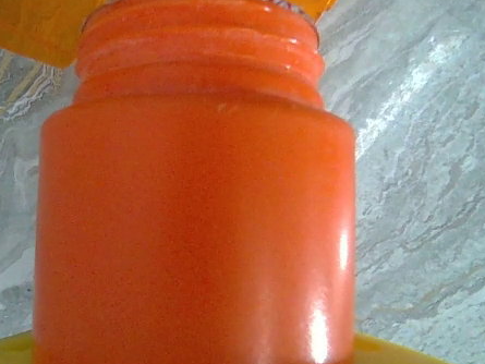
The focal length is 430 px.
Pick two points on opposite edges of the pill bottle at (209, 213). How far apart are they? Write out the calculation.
Physical size ≈ 4.9 cm
Endpoints: (38, 213), (354, 213)
Size in pixels = 354 - 38 = 316 px
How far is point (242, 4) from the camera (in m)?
0.061
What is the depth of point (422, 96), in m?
0.121
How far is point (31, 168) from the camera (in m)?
0.121
